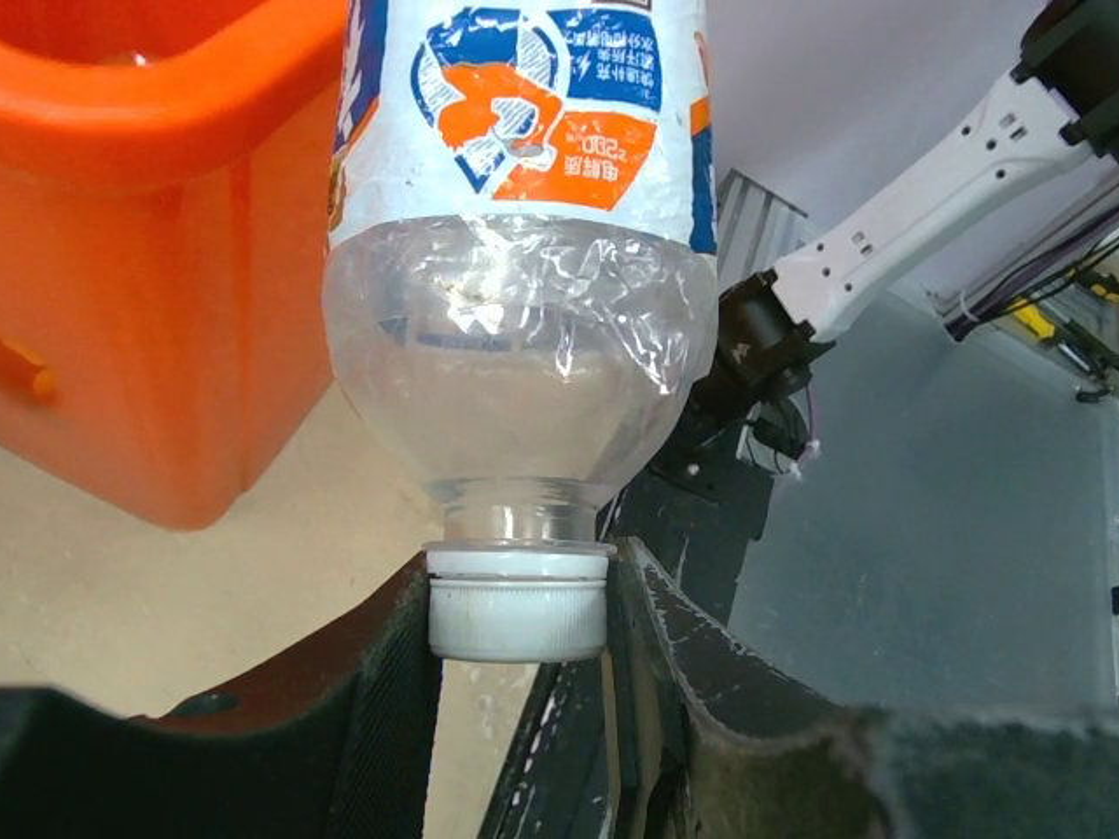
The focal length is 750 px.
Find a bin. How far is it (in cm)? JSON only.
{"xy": [77, 144], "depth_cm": 15.5}
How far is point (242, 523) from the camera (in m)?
0.491
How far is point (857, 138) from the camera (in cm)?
74.7
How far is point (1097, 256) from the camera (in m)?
0.721
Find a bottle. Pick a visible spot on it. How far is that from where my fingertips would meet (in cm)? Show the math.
Where the fingertips would meet: at (535, 550), depth ≈ 14.8 cm
Bottle: at (520, 298), depth ≈ 10.3 cm
Forward = object depth − fingertip depth = 10.3 − 14.8 = -4.5 cm
Right of the fingertips ≈ 0.0 cm
Down from the fingertips ≈ -4.2 cm
Distance = √(forward² + right² + down²) = √((-4.5)² + 0.0² + (-4.2)²) = 6.2 cm
